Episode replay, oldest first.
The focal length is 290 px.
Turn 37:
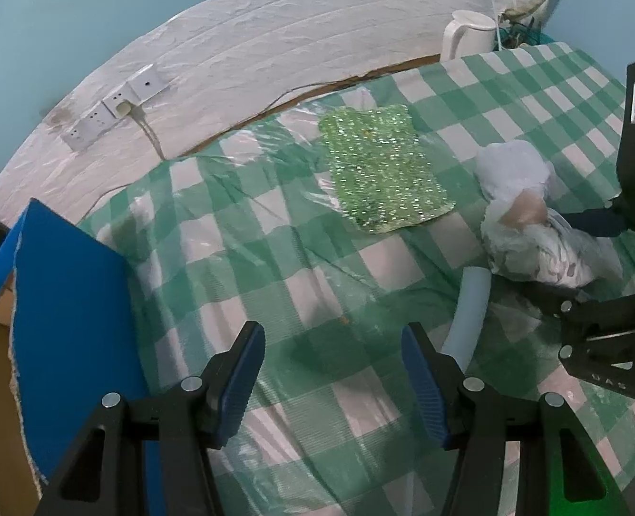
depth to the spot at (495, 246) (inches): 6
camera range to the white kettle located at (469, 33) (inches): 19
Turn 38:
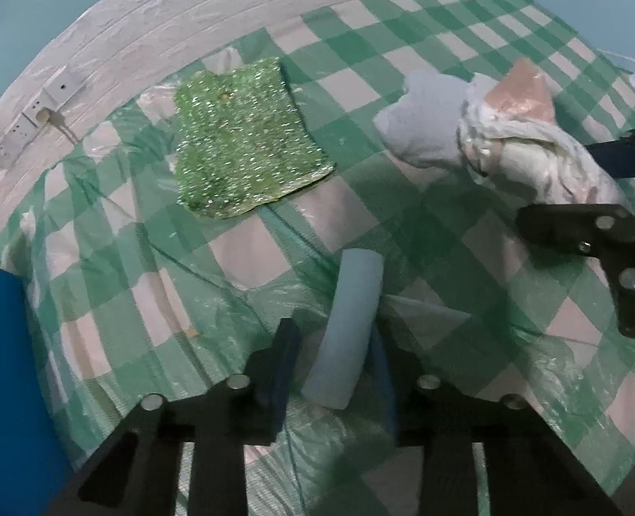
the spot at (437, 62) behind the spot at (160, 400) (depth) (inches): 4
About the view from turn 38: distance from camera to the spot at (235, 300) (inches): 5
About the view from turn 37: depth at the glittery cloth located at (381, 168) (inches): 8
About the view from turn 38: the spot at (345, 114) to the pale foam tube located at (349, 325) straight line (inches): 5
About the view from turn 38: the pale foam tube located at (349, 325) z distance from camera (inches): 5
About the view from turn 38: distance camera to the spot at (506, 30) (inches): 7
